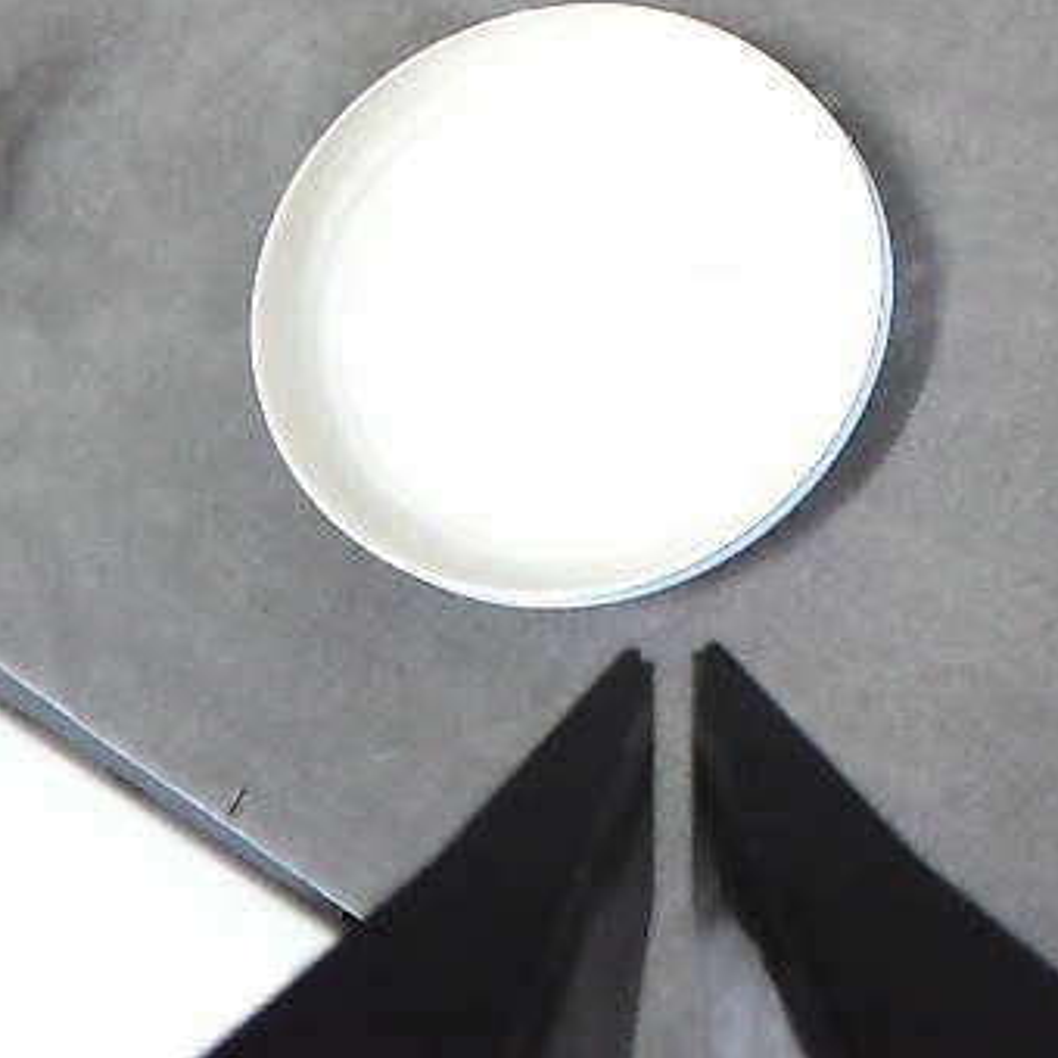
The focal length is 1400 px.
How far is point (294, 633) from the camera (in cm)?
45.5
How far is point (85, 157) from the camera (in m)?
0.552
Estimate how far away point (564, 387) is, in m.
0.455
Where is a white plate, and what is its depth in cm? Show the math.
Location: (574, 272)
Edges: (345, 532), (796, 81)
Apparent size = √((796 - 345)² + (532 - 81)²) = 638 px
Real size ≈ 20.3 cm
Depth = focal length × real size / apparent size = 1400 × 20.3 / 638 = 44.5 cm
